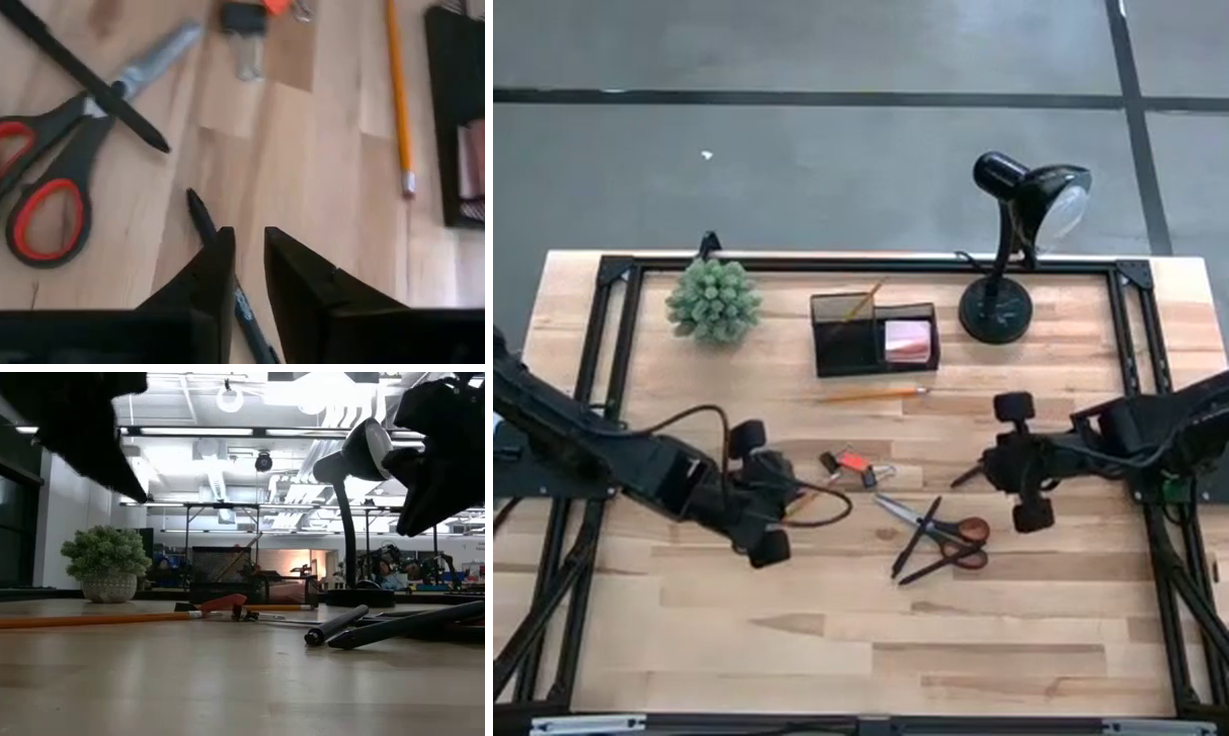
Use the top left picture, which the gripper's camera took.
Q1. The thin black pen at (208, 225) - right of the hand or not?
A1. Nope

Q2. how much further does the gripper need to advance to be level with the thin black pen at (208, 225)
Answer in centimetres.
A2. 7.8

